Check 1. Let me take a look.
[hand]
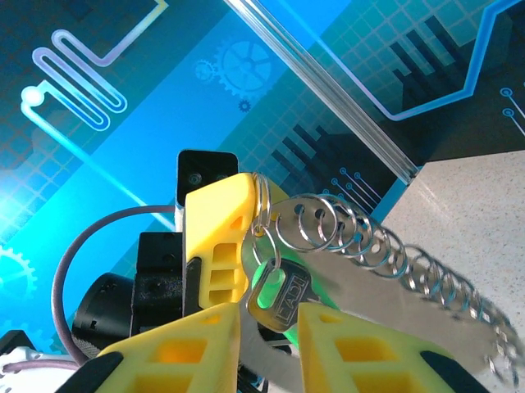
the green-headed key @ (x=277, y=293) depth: 4.4 in
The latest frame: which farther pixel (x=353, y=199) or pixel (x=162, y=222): Pixel (x=353, y=199)
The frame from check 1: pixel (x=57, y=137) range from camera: 26.2 in
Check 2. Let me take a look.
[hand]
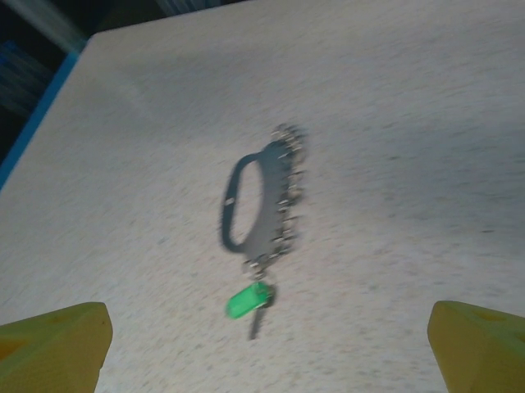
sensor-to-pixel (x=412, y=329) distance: 9.9 in
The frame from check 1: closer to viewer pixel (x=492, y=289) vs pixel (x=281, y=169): Pixel (x=492, y=289)
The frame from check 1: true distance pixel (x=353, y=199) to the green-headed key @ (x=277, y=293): 30.3 in
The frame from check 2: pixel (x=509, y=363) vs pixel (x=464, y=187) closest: Pixel (x=509, y=363)
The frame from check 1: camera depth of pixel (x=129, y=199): 27.8 in
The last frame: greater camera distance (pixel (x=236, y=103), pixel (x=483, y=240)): Pixel (x=236, y=103)
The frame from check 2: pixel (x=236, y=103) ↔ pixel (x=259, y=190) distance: 5.8 in
